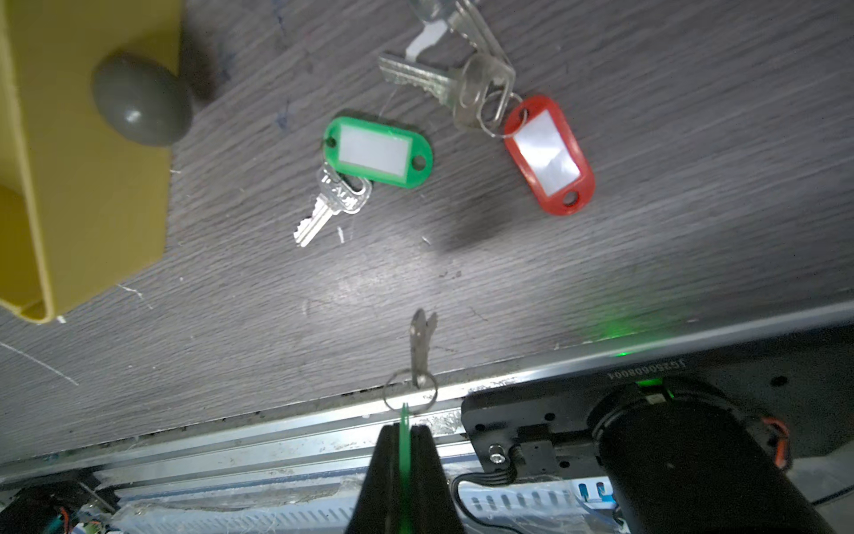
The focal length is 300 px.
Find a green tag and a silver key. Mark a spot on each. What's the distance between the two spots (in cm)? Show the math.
Green tag: at (372, 151), depth ~ 12.9 cm
Silver key: at (339, 199), depth ~ 14.5 cm
Offset across the image ~ 2.4 cm
Depth offset = 14.5 - 12.9 = 1.6 cm
Total distance = sqrt(offset across the image**2 + depth offset**2) = sqrt(2.4**2 + 1.6**2) = 2.9 cm
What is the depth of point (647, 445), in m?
0.135
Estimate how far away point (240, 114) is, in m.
0.135
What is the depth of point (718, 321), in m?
0.142
